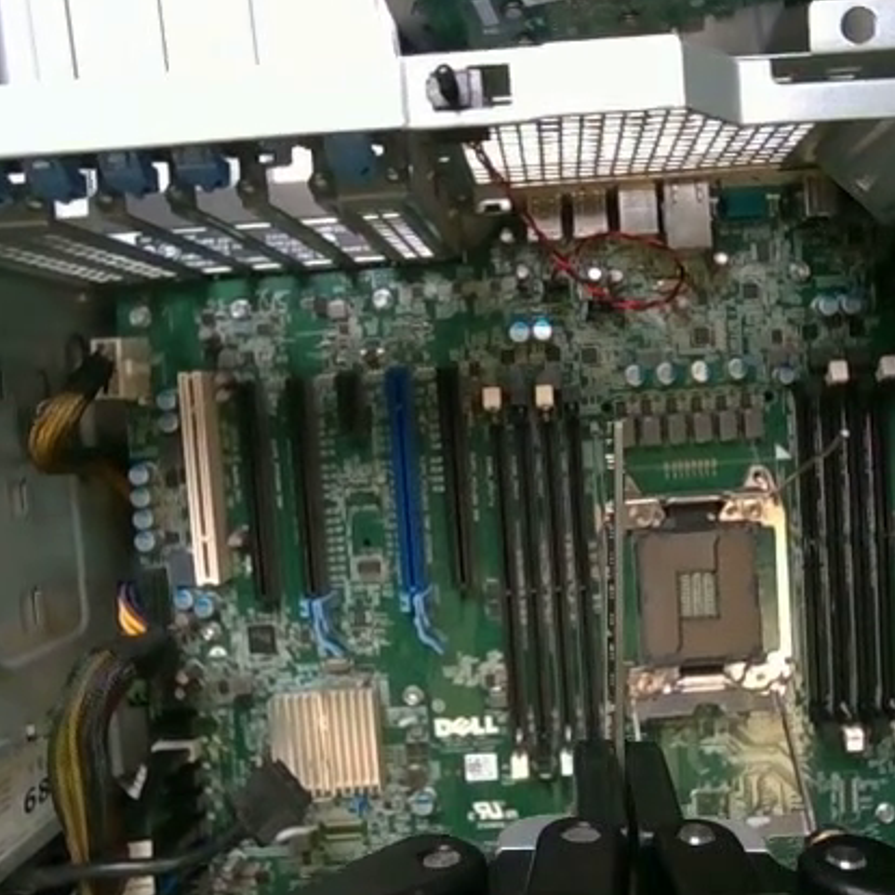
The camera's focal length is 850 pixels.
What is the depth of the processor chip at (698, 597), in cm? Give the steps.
Physical size ≈ 5.7 cm
Opposite edges: (696, 531), (702, 667)
Apparent size = √((702 - 696)² + (667 - 531)²) = 136 px
Distance = focal length × physical size / apparent size = 850 × 5.7 / 136 = 35.6 cm
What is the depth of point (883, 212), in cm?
29.0
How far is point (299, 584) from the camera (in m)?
0.35
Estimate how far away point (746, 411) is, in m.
0.35
